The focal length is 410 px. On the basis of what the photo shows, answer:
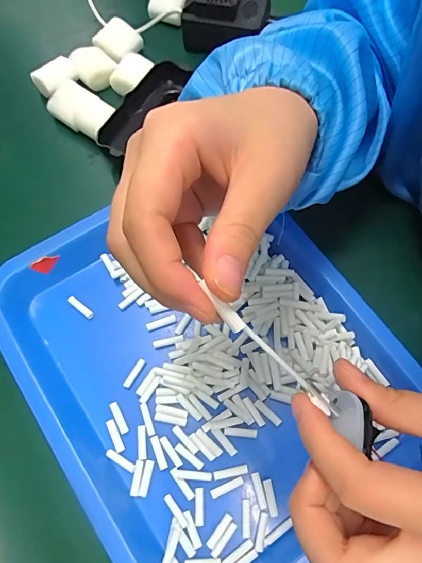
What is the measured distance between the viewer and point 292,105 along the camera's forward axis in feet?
0.638

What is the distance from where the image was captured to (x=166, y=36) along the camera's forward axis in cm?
45.4

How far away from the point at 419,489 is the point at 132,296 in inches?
9.53

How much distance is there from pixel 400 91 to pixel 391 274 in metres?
0.136

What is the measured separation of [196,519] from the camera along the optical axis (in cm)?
25.0

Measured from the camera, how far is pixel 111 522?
9.56 inches

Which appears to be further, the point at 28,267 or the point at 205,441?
the point at 28,267

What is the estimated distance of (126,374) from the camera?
11.61 inches

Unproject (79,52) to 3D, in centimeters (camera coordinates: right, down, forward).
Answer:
(-12.0, -21.0, 41.9)

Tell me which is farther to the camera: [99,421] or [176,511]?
[99,421]

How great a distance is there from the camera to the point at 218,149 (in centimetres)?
16.0

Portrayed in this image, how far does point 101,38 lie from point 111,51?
0.015 meters

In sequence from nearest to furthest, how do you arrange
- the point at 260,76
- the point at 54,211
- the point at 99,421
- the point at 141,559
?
1. the point at 260,76
2. the point at 141,559
3. the point at 99,421
4. the point at 54,211

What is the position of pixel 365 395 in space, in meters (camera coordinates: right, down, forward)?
(0.063, 0.047, 0.160)

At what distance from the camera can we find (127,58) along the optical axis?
418mm

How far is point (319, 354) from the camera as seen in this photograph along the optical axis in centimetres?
28.5

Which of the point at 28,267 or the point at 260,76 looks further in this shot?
the point at 28,267

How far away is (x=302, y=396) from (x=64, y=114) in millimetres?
354

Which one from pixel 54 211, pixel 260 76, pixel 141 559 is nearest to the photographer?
pixel 260 76

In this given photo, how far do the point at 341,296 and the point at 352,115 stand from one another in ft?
0.415

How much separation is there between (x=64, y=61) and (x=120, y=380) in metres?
0.301

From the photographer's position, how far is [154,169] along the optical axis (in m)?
0.147

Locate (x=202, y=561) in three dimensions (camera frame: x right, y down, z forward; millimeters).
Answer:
(-5, 173, 241)
